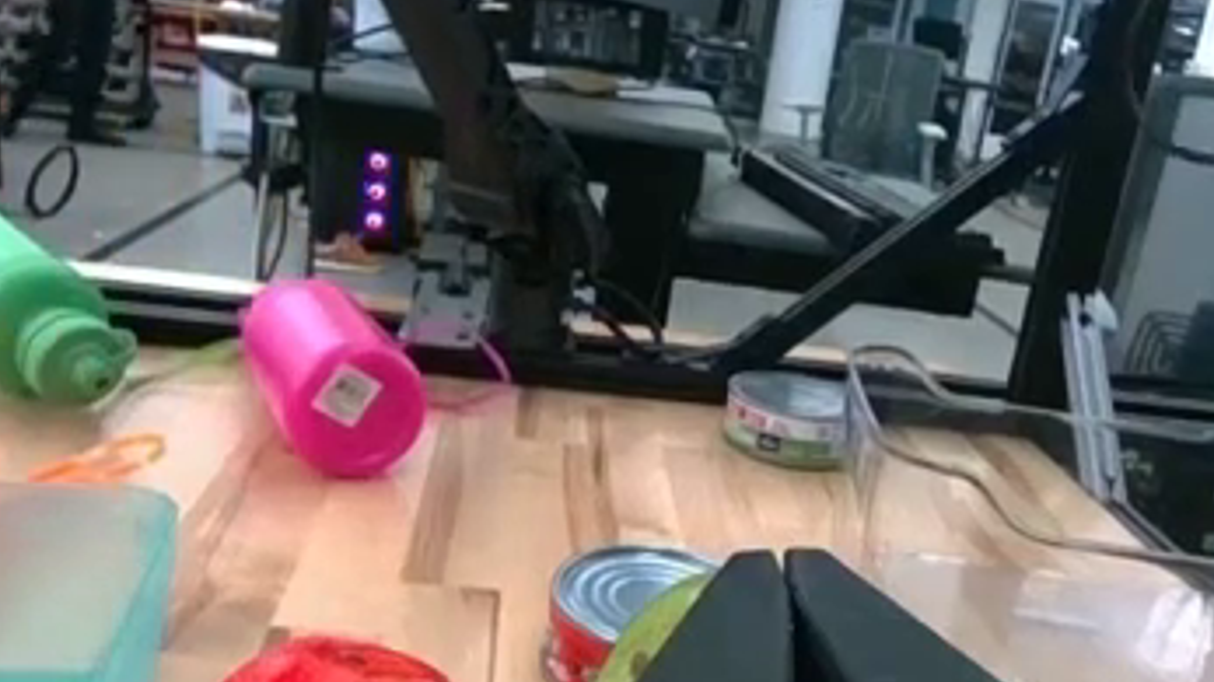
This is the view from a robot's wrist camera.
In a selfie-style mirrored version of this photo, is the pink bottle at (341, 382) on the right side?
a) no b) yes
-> b) yes
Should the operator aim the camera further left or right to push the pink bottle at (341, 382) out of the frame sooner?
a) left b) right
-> b) right
